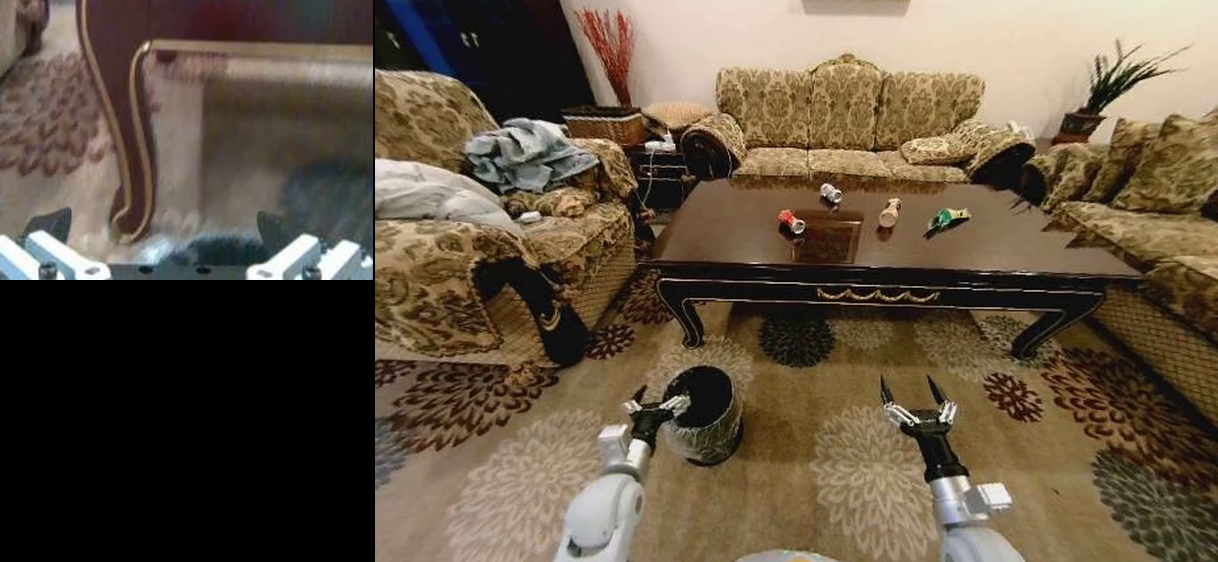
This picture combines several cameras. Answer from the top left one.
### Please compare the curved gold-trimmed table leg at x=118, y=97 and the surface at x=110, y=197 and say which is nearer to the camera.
the curved gold-trimmed table leg at x=118, y=97

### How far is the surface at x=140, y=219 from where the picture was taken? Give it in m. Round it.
0.77 m

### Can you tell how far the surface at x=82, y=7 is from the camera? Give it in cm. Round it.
60 cm

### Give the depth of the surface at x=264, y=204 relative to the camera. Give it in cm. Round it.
89 cm

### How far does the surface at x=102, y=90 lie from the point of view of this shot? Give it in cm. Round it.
66 cm

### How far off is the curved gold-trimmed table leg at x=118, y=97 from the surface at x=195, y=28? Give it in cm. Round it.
16 cm

